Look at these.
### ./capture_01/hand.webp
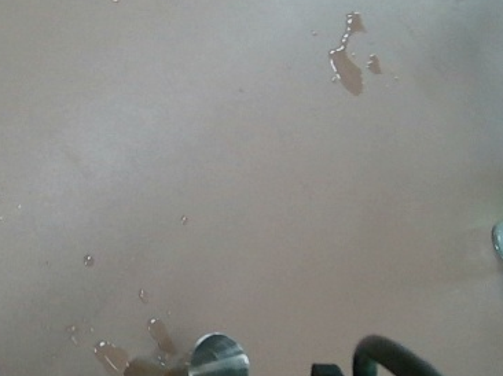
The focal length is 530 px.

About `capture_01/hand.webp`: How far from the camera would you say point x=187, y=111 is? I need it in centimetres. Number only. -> 58.2
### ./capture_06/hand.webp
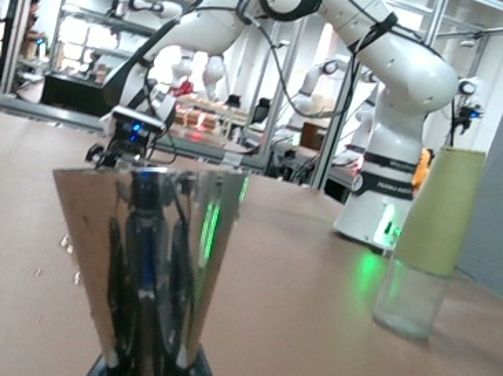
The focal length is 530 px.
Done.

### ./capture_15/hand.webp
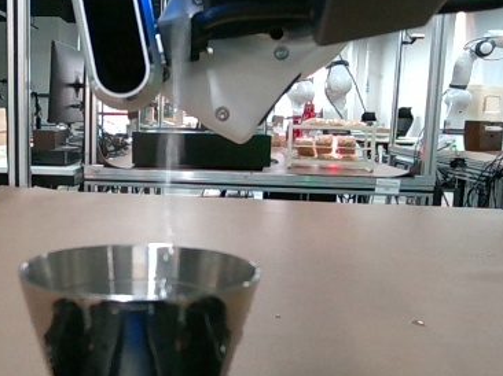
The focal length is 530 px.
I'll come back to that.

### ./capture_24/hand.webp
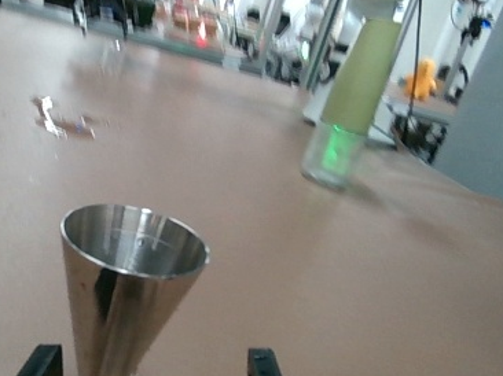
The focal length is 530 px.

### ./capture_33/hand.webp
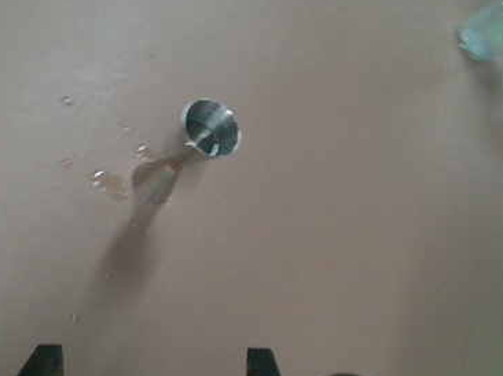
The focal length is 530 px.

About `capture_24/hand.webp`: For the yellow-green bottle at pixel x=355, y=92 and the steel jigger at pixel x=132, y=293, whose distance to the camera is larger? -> yellow-green bottle
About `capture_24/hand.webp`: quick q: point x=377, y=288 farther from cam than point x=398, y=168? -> Nope.
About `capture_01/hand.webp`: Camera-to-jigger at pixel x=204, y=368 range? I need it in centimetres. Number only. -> 37.0
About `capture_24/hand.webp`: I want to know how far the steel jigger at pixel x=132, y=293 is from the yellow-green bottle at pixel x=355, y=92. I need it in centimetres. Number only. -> 63.8
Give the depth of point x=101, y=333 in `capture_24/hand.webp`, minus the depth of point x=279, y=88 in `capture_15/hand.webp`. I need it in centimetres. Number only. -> -6.1
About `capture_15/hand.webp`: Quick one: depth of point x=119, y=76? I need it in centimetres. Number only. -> 18.0
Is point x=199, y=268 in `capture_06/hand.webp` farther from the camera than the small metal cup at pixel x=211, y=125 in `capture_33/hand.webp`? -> Nope.
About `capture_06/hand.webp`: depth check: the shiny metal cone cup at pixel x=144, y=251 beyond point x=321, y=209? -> Nope.
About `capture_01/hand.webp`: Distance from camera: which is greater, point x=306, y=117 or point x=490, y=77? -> point x=490, y=77
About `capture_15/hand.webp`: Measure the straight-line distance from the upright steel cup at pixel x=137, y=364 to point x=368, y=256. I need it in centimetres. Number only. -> 69.4
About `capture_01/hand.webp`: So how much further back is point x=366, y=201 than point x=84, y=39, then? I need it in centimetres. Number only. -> 17.9
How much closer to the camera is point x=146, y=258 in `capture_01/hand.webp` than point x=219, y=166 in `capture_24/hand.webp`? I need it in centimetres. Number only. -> 21.0
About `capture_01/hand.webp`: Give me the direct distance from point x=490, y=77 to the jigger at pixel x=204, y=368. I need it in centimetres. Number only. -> 91.8
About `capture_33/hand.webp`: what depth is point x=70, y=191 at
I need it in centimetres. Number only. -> 43.9
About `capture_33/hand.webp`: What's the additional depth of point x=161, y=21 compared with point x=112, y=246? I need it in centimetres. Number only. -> 11.8
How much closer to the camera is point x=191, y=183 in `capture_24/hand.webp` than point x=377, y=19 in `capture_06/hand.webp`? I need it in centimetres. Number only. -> 46.0
